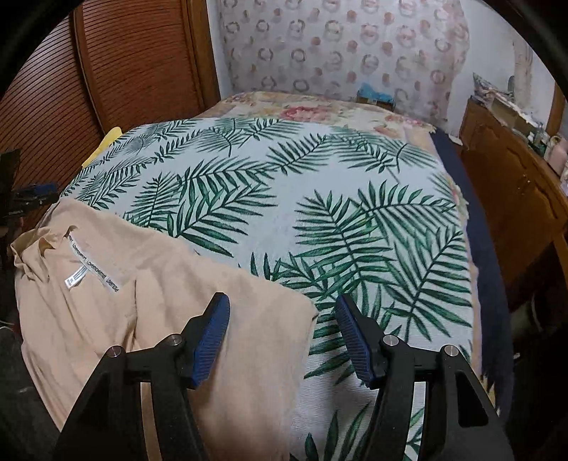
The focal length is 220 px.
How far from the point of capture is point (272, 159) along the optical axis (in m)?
0.252

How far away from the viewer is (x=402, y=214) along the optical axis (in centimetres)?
19.2

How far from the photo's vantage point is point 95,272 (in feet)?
0.499

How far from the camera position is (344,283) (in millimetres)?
151

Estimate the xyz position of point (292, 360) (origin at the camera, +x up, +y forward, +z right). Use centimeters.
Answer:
(-6.9, 11.6, 0.5)

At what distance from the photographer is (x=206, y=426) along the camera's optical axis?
3.43 inches

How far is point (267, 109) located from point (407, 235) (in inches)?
46.82

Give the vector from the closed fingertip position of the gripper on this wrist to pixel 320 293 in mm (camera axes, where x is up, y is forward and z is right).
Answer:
(1, 19, 23)

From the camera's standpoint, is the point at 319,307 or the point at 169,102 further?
the point at 169,102

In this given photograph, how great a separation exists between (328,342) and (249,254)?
8.7 cm

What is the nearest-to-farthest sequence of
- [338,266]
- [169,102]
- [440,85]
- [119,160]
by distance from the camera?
[338,266] < [119,160] < [169,102] < [440,85]

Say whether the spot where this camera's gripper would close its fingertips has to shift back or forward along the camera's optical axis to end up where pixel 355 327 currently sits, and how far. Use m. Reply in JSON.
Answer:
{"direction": "back", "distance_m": 0.040}

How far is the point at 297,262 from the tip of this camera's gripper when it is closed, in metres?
0.041

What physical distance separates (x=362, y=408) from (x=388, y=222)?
15.2 centimetres

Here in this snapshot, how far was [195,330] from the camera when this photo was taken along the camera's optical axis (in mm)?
87

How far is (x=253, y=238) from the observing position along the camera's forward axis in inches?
7.03

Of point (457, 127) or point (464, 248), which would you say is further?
point (457, 127)

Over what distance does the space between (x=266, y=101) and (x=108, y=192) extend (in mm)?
1240

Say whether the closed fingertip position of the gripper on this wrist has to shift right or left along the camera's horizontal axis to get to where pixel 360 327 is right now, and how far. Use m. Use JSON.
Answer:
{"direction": "right", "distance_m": 0.032}

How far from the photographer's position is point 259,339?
12.1 centimetres

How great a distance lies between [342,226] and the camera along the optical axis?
0.601ft

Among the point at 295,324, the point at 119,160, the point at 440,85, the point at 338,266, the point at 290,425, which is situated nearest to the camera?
the point at 290,425

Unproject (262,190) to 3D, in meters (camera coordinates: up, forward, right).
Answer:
(0.050, 0.216, -0.022)

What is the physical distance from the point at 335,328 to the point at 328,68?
82.12 inches

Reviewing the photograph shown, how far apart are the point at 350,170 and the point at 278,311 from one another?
176mm

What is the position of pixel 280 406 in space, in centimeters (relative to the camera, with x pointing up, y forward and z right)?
(-9.0, 9.8, -0.2)

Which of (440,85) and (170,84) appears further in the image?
(440,85)
